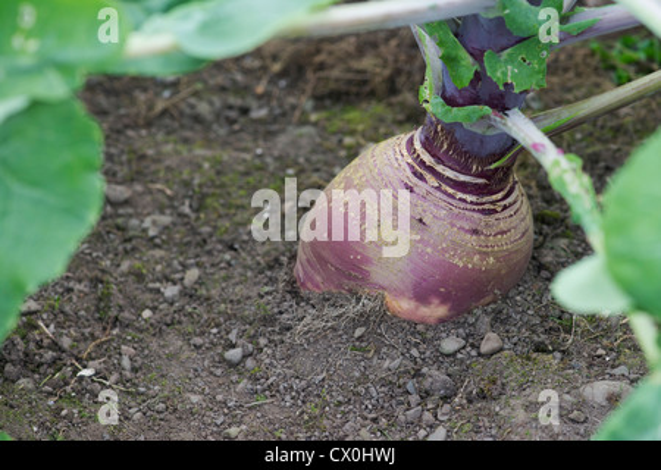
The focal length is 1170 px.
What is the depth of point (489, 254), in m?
0.60
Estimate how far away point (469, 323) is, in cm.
62.2
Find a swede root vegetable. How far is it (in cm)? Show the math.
Position in the image: (442, 200)
Edge pixels: (392, 312), (504, 24)
Span in pixels = √((504 − 392)² + (312 − 24)²) = 309 px
Real span ≈ 16.0 cm
Depth = focal length × real span ÷ span in pixels = 1170 × 16.0 ÷ 309 = 60.6 cm
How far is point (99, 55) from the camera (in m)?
0.42
